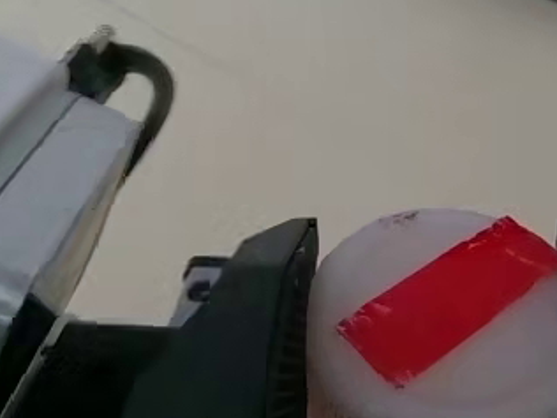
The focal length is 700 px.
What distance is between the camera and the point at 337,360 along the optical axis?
8.1 cm

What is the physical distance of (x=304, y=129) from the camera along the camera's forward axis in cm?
44.0

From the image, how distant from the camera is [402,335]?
0.08 meters

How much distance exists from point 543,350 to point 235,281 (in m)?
0.04

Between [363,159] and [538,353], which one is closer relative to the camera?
[538,353]

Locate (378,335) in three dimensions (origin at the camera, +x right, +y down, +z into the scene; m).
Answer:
(0.012, 0.015, 0.081)

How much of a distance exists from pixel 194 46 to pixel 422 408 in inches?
18.81

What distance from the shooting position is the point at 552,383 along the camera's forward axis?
0.07 m

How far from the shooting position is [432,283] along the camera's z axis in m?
0.09

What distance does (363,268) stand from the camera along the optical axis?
3.52 inches

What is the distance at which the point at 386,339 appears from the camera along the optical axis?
3.19 inches

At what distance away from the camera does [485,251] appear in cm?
8.8

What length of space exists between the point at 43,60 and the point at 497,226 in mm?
65

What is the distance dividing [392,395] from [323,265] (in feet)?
0.07

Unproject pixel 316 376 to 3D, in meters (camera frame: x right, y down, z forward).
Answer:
(0.005, 0.019, 0.082)
